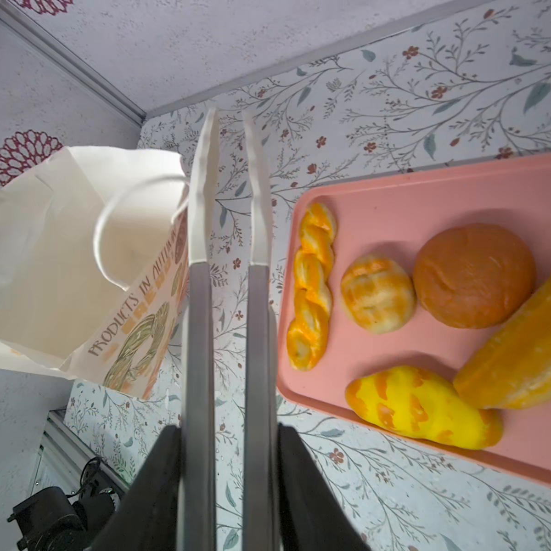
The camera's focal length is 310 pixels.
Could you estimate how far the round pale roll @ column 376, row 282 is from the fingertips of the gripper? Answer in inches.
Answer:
About 10.7 in
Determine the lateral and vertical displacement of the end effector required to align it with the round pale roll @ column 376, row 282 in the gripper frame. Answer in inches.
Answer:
Right 6.0 in, down 2.7 in
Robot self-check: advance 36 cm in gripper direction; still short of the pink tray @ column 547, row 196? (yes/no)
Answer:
No
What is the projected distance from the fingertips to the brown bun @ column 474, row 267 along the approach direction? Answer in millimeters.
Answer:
About 177 mm
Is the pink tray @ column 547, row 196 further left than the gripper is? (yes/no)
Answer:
No
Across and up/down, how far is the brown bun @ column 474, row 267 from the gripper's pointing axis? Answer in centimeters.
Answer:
Right 21.6 cm, down 3.3 cm
